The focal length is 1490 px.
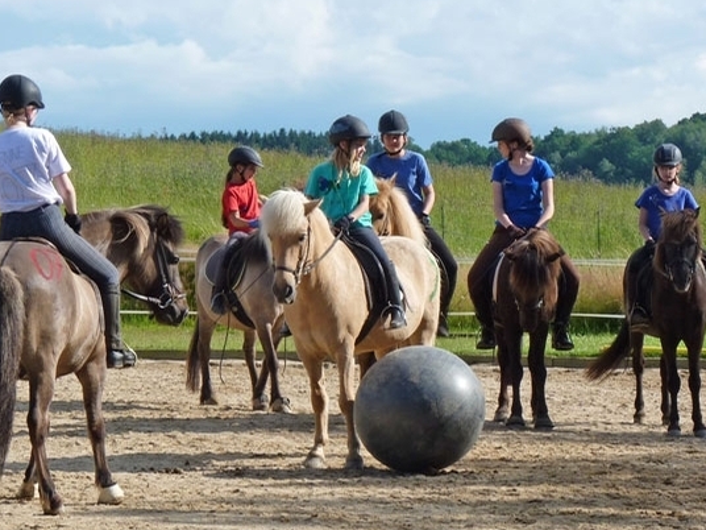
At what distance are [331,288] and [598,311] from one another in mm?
14489

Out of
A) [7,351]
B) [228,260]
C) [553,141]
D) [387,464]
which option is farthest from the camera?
[553,141]

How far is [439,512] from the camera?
9017 millimetres

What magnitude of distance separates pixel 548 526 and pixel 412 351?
241cm

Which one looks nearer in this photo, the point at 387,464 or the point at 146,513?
the point at 146,513

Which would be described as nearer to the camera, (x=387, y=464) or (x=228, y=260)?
(x=387, y=464)

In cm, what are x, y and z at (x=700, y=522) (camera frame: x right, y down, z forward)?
(203, 151, 874)

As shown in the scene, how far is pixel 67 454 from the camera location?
11681mm

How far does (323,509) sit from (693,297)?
587 centimetres

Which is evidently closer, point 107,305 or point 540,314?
point 107,305

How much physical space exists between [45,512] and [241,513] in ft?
3.79

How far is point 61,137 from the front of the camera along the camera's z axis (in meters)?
43.2

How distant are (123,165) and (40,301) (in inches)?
1262

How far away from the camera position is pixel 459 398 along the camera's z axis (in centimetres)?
1034

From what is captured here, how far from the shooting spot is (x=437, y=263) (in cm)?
1447

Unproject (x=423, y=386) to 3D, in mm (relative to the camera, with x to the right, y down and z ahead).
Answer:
(485, 839, 10267)

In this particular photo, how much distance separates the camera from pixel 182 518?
341 inches

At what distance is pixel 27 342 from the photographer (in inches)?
333

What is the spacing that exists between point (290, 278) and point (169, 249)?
3812 millimetres

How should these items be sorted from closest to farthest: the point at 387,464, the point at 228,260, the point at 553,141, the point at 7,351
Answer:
the point at 7,351, the point at 387,464, the point at 228,260, the point at 553,141

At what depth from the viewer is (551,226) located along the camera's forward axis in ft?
113

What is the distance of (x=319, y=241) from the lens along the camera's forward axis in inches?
416

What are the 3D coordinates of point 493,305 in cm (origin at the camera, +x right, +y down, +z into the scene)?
(136, 39, 1449)
